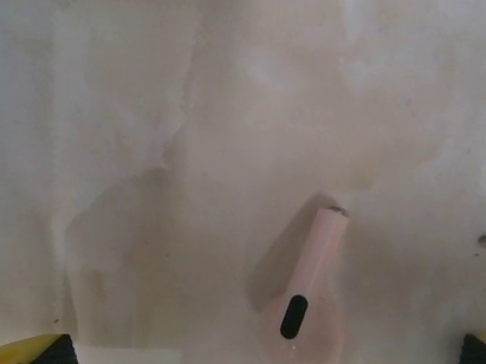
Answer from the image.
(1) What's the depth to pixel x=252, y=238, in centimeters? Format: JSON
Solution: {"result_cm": 9.0}
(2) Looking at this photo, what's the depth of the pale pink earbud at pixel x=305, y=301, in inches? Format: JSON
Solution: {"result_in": 3.3}
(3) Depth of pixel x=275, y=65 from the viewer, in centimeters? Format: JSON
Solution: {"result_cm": 8.2}
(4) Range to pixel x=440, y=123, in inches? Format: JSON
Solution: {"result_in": 3.2}
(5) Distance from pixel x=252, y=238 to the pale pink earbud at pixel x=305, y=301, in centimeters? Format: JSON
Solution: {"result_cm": 1.6}
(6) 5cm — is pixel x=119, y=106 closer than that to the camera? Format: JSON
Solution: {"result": false}
